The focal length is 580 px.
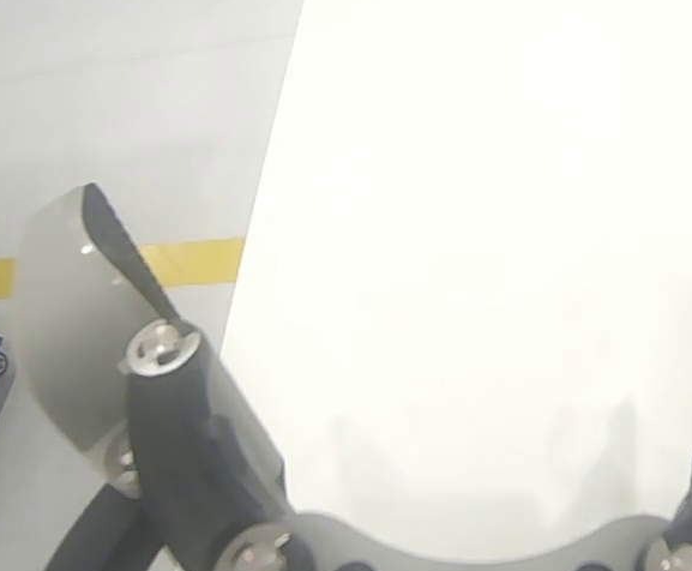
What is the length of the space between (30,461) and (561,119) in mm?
1222

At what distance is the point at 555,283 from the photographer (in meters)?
0.287

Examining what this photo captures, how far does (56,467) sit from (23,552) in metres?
0.140

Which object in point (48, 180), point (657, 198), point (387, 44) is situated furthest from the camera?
point (48, 180)

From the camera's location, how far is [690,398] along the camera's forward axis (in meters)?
0.241

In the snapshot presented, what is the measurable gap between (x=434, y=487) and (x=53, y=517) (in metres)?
1.096

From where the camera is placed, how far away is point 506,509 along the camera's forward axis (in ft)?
0.834

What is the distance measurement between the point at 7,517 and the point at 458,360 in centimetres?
117.9

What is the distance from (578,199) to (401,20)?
0.700ft

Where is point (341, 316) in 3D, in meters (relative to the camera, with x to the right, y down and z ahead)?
(-0.002, 0.016, 0.325)

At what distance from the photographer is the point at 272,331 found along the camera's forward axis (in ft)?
1.106

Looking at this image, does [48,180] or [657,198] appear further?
[48,180]

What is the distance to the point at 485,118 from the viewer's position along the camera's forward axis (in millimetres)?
350

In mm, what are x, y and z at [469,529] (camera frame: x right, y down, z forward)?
(53, 105, 257)

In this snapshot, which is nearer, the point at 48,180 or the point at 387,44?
the point at 387,44

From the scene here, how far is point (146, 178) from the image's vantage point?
146.0cm

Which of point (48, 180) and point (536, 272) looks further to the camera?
point (48, 180)

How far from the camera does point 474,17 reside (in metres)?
0.395

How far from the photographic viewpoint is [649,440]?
0.241 meters

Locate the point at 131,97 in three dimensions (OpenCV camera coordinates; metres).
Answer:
(-0.570, -0.502, 1.631)

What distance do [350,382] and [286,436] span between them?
39 millimetres

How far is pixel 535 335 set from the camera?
11.04 inches

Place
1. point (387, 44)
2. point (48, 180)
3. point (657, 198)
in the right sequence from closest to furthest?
point (657, 198)
point (387, 44)
point (48, 180)
